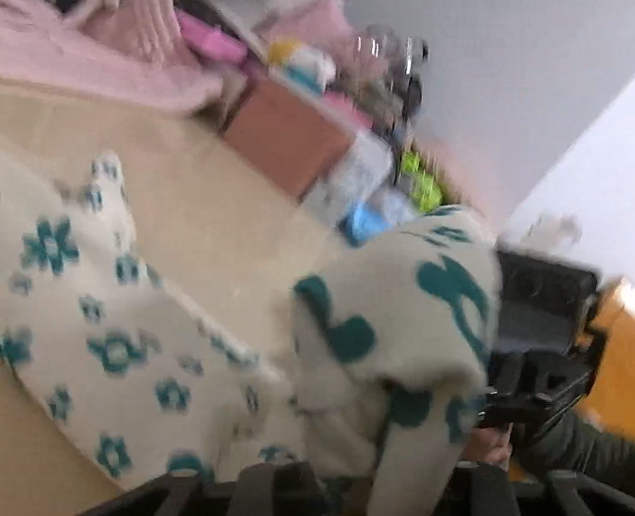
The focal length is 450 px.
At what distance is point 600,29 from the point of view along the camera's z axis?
103.3 cm

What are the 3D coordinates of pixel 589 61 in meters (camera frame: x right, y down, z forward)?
(0.762, -0.627, 1.061)

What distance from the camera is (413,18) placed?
48.78 inches

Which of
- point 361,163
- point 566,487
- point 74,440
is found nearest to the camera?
point 566,487

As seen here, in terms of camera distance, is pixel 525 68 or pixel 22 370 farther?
pixel 525 68

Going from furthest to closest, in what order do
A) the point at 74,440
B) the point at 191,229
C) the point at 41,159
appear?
the point at 191,229 → the point at 41,159 → the point at 74,440

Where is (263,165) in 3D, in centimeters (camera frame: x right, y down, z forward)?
(-8.7, -14.8, 69.9)

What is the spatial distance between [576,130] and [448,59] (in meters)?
0.427

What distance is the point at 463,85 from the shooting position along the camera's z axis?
47.53 inches

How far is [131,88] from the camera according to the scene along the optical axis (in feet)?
2.009

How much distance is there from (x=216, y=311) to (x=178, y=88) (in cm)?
53.4

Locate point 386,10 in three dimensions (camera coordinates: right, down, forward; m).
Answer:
(0.186, -0.795, 1.258)

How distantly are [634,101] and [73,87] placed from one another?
1705 millimetres

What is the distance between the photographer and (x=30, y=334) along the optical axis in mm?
171

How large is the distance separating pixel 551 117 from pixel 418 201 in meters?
0.600

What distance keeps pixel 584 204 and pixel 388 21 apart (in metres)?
0.940

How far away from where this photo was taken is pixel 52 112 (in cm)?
40.0

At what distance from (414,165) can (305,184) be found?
1.209 feet

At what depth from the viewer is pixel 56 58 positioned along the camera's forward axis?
0.522m

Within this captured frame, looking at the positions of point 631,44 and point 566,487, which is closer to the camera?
point 566,487

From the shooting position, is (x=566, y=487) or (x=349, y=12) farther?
(x=349, y=12)

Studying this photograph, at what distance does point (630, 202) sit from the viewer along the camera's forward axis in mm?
1366

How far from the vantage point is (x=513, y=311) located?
11.39 inches
